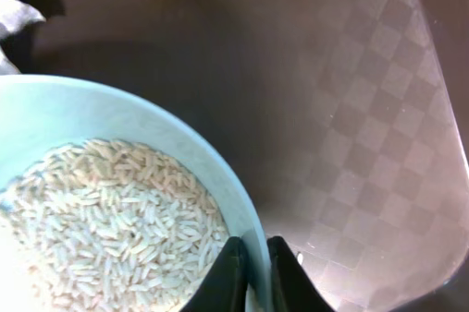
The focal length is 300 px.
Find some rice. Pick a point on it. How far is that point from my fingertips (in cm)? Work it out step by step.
Where the fingertips would meet: at (250, 252), depth ≈ 9.5 cm
Rice: at (112, 220), depth ≈ 10.3 cm
Ahead = object depth − fingertip depth = 10.3 − 9.5 = 0.8 cm
Right of the fingertips ≈ -4.8 cm
Down from the fingertips ≈ -0.8 cm
Distance = √(ahead² + right² + down²) = √(0.8² + (-4.8)² + (-0.8)²) = 4.9 cm
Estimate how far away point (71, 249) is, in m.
0.102
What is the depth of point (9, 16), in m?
0.093
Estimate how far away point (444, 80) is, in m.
0.131
